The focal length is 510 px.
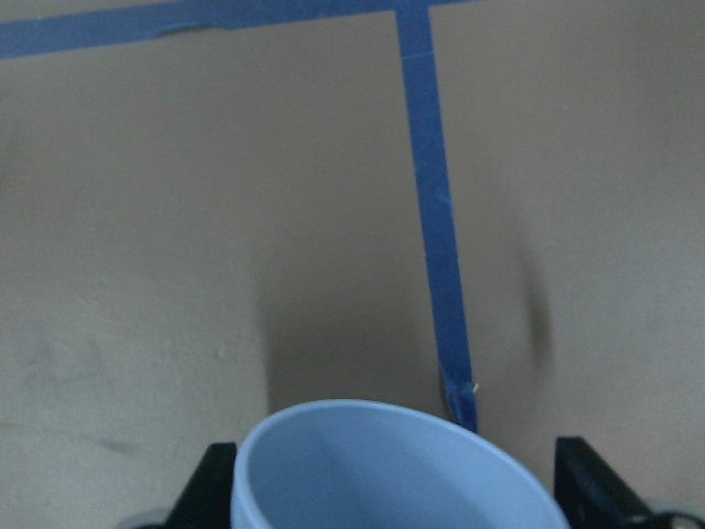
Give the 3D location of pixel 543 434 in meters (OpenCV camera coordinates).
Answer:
(0.061, 0.054, 0.164)

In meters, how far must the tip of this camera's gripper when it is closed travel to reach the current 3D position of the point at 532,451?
0.04

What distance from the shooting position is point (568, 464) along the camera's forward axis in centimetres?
13.5

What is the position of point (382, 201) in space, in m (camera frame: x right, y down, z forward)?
(0.009, -0.020, 0.155)

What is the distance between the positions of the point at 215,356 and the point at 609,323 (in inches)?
4.88

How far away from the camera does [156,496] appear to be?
0.16 m

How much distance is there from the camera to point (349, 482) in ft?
0.48

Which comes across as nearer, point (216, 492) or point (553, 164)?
point (216, 492)

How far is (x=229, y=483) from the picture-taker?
135 mm

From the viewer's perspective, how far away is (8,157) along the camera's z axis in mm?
150

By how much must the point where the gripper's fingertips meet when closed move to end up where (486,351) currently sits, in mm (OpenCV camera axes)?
(29, -31, 0)

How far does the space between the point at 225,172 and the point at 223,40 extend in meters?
0.04

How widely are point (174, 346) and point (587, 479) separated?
120 millimetres

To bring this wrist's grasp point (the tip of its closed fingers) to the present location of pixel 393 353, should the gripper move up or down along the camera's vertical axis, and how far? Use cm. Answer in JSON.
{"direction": "up", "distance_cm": 3.1}

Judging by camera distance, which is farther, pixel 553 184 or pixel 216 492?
pixel 553 184

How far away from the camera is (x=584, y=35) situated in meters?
0.15

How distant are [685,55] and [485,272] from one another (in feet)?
0.29

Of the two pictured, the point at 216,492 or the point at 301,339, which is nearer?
the point at 216,492

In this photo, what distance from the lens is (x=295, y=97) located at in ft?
0.50

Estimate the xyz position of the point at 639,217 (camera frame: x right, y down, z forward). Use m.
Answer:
(0.089, -0.015, 0.158)

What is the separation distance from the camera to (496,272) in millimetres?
158

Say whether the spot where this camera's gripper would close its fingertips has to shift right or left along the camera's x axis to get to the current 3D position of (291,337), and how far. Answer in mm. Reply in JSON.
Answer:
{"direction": "left", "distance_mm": 32}

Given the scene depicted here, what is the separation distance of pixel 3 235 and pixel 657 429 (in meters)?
0.21

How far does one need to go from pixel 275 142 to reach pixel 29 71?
74mm

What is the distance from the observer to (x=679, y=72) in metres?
0.15
